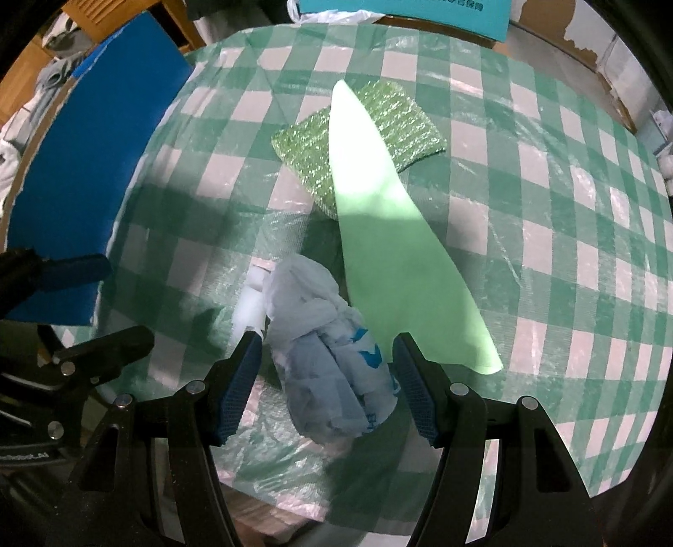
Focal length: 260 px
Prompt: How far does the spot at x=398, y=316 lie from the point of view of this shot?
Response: 14.0 centimeters.

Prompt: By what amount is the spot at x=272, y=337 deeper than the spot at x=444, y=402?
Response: 4.3 centimeters.

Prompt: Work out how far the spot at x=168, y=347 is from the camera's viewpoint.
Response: 15.1 centimeters.

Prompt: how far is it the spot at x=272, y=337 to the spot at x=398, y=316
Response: 7.1 centimeters.

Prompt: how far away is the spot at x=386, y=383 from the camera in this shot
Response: 10.4 centimeters.

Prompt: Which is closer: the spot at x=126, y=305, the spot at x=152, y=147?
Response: The spot at x=126, y=305.

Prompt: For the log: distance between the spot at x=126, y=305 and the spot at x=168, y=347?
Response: 5.1 centimeters.

